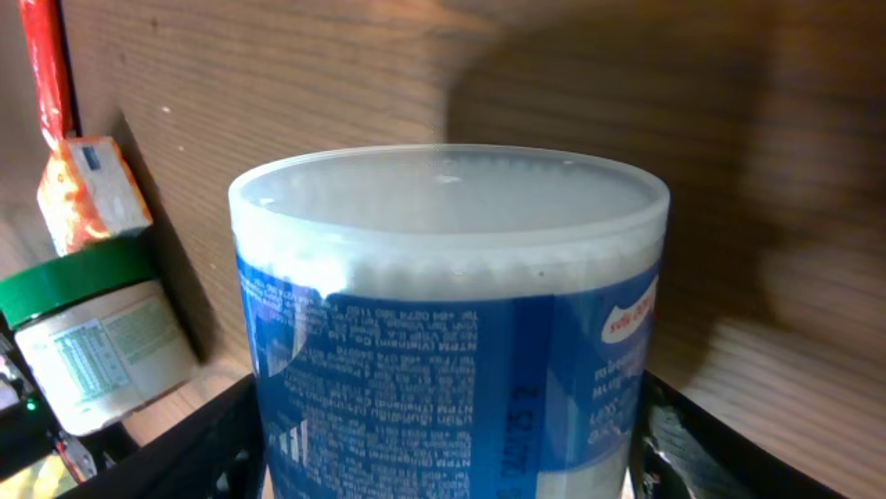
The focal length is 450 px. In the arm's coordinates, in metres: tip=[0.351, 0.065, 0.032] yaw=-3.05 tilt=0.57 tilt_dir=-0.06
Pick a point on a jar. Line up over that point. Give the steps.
Jar: pixel (85, 305)
Spot straight below the gripper: (521, 323)
Error right in the image ≈ -0.207 m
Error up in the image ≈ -0.035 m (as if seen from straight overhead; perspective puts the point's pixel above the landing spot)
Image right, in the arm's axes = (cos(yaw), sin(yaw)) = (cos(-3.05), sin(-3.05)) = (-0.996, -0.091)
Image up, in the arm's axes = (-sin(yaw), cos(yaw)) = (0.091, -0.996)
Move = error right × image right + error up × image up = -0.207 × (-0.996, -0.091) + (-0.035) × (0.091, -0.996) = (0.203, 0.054) m
Target = tip + move = (0.351, 0.065) + (0.203, 0.054) = (0.554, 0.119) m
Length of the move = √(0.203² + 0.054²) = 0.210 m
Lined up before moving (within 0.02 m)? 0.210 ≥ 0.02, so no
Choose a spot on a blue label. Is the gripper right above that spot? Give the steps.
Blue label: pixel (435, 399)
Spot straight below the gripper: (521, 323)
Error right in the image ≈ 0.013 m (as if seen from straight overhead; perspective puts the point's pixel left of the landing spot)
Error up in the image ≈ 0.023 m (as if seen from straight overhead; perspective puts the point's pixel below the landing spot)
Image right, in the arm's axes = (cos(yaw), sin(yaw)) = (cos(-3.05), sin(-3.05)) = (-0.996, -0.091)
Image up, in the arm's axes = (-sin(yaw), cos(yaw)) = (0.091, -0.996)
Move = error right × image right + error up × image up = 0.013 × (-0.996, -0.091) + 0.023 × (0.091, -0.996) = (-0.011, -0.024) m
Target = tip + move = (0.351, 0.065) + (-0.011, -0.024) = (0.340, 0.041) m
Length of the move = √((-0.011)² + (-0.024)²) = 0.026 m
Lined up (within 0.02 m)? 0.026 ≥ 0.02, so no
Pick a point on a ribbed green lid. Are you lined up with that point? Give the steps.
Ribbed green lid: pixel (108, 265)
Spot straight below the gripper: (521, 323)
Error right in the image ≈ -0.213 m
Error up in the image ≈ -0.021 m (as if seen from straight overhead; perspective puts the point's pixel above the landing spot)
Image right, in the arm's axes = (cos(yaw), sin(yaw)) = (cos(-3.05), sin(-3.05)) = (-0.996, -0.091)
Image up, in the arm's axes = (-sin(yaw), cos(yaw)) = (0.091, -0.996)
Move = error right × image right + error up × image up = -0.213 × (-0.996, -0.091) + (-0.021) × (0.091, -0.996) = (0.210, 0.040) m
Target = tip + move = (0.351, 0.065) + (0.210, 0.040) = (0.561, 0.105) m
Length of the move = √(0.210² + 0.040²) = 0.214 m
Lined up (within 0.02 m)? 0.214 ≥ 0.02, so no
